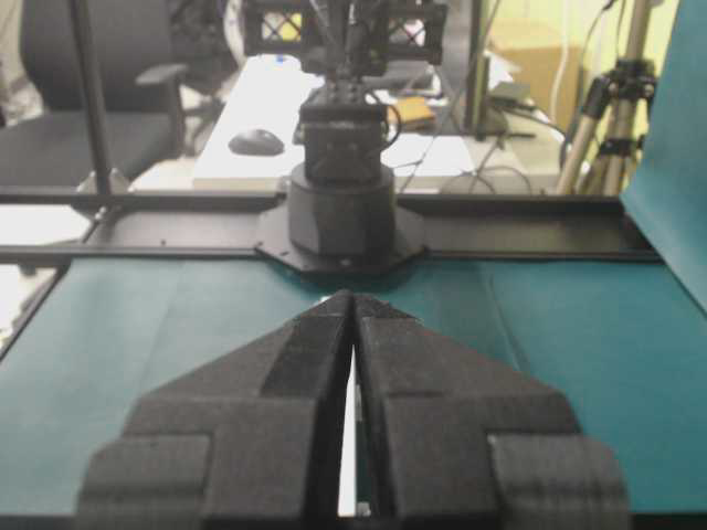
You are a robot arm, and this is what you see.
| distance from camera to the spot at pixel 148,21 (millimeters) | 1848 |
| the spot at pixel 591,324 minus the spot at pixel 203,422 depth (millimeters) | 516 |
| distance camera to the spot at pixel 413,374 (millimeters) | 100 |
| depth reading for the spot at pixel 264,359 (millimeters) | 107 |
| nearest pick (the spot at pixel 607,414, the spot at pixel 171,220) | spot at pixel 607,414 |
